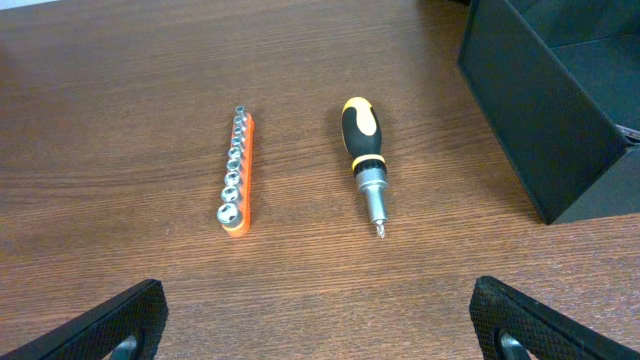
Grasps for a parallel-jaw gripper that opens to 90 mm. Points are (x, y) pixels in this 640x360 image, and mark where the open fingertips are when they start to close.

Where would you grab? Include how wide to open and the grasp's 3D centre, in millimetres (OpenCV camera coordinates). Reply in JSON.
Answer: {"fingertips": [[222, 171], [262, 165]], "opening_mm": 35, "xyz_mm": [-65, -10, 270]}

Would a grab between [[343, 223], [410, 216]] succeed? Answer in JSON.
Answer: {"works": false, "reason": "off_balance"}

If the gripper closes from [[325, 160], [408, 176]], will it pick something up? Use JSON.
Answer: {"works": true}

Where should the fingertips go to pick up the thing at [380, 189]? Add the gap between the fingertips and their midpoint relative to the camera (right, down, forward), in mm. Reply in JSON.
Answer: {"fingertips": [[337, 171], [397, 164]], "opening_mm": 46, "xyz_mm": [36, -10, 252]}

